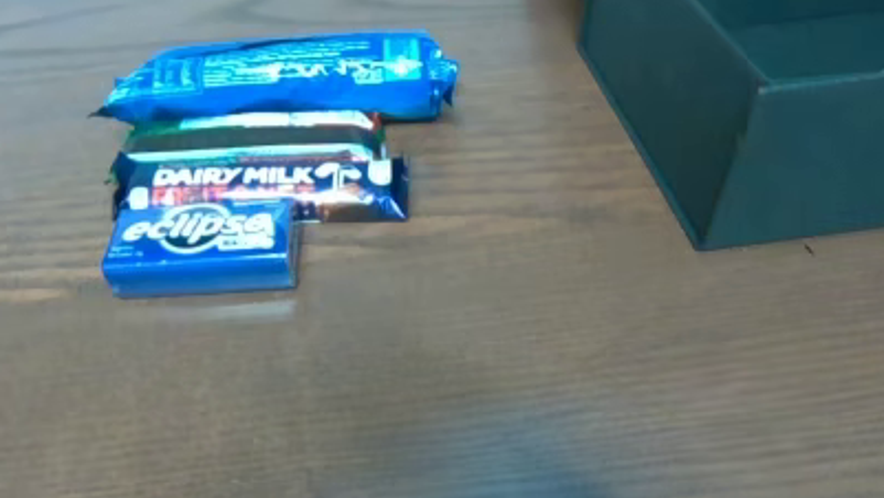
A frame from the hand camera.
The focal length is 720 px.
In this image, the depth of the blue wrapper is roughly 13.9 in.
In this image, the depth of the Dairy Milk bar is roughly 12.9 in.
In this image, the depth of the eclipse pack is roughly 11.7 in.
